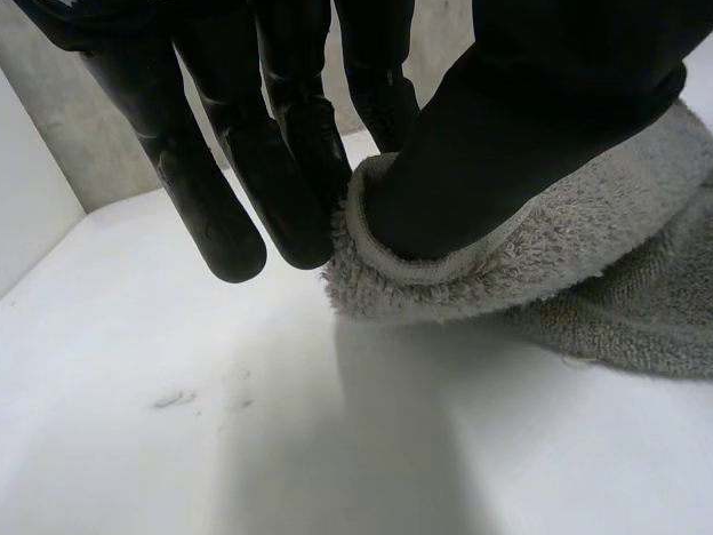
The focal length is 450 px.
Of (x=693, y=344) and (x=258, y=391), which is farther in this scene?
(x=258, y=391)

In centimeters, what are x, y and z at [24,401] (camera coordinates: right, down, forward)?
(-22.8, 9.2, 30.5)

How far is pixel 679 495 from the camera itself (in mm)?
155

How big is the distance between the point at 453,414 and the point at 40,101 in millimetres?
776

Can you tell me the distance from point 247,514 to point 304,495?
0.082 ft

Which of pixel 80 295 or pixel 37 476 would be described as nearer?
pixel 37 476

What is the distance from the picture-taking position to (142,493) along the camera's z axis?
0.686 ft

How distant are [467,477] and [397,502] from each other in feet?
0.100

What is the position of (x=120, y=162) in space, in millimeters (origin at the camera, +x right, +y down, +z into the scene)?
(-389, -172, 739)

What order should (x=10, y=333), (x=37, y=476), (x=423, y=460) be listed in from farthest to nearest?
(x=10, y=333), (x=37, y=476), (x=423, y=460)

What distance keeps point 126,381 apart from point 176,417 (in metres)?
0.068

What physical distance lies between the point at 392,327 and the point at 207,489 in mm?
133

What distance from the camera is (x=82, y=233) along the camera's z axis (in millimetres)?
649

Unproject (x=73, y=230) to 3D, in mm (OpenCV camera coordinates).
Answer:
(-430, -56, 680)

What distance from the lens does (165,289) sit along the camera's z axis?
16.04 inches

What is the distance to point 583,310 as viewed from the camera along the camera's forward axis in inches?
8.70

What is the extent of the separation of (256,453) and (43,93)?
719mm

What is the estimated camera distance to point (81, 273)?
0.504 meters

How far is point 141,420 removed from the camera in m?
0.257

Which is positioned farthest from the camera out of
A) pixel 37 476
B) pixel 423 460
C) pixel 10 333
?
pixel 10 333

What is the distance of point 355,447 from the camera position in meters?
0.203

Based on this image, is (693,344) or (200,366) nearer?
(693,344)

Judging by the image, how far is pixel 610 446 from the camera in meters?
0.175
